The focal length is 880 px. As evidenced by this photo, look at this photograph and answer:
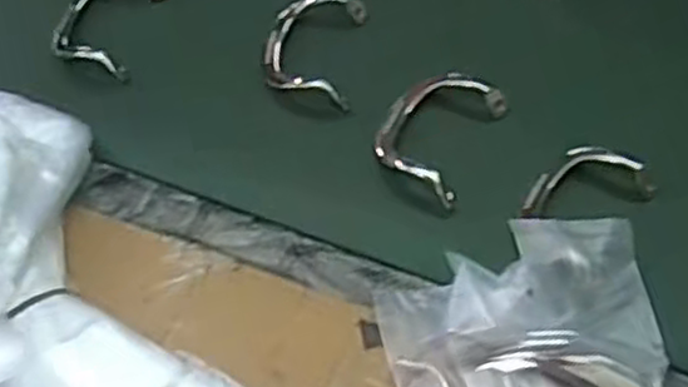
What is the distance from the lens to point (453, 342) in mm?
510

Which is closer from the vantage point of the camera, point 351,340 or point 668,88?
point 351,340

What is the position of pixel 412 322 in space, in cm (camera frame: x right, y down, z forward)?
(4.1, 7.6, 53.5)

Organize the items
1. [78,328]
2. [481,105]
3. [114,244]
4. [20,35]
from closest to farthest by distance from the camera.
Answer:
[78,328], [114,244], [481,105], [20,35]

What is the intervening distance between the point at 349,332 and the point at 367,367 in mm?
24

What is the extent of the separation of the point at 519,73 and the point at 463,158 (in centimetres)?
8.0

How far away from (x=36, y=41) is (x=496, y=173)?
0.38 meters

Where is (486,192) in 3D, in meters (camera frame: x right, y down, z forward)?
(0.110, -0.001, 0.687)

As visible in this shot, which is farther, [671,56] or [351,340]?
[671,56]

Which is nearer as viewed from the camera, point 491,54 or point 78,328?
point 78,328

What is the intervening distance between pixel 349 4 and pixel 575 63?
178 mm

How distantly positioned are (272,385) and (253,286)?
6.3cm

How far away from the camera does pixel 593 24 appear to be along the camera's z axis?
666 mm

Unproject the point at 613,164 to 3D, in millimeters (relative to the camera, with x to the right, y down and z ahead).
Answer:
(178, -20, 591)

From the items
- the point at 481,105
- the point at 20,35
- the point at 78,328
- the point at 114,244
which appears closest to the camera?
the point at 78,328

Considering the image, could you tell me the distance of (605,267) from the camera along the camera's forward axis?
0.54 m

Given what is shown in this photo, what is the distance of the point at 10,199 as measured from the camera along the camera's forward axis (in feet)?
1.63

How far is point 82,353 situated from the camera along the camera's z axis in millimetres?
489

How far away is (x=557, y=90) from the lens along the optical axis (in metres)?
0.68

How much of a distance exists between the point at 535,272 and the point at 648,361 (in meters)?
0.08

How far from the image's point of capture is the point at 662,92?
2.127 ft

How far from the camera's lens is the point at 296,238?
0.57 meters

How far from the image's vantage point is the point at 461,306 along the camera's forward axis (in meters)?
0.51
